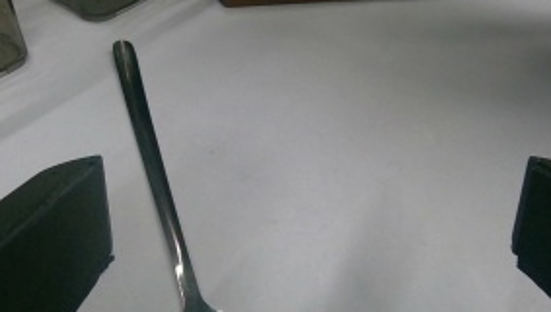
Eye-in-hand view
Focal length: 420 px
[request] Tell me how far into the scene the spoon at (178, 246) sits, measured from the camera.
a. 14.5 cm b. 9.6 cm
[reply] a
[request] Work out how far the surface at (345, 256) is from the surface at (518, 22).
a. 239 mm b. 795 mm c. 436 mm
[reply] a
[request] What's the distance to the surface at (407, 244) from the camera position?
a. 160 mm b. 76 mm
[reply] a
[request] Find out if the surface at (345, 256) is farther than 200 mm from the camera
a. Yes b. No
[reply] b
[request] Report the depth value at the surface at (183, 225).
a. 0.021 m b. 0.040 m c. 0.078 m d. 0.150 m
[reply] d
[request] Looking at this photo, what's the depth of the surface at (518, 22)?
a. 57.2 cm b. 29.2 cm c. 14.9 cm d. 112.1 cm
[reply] b
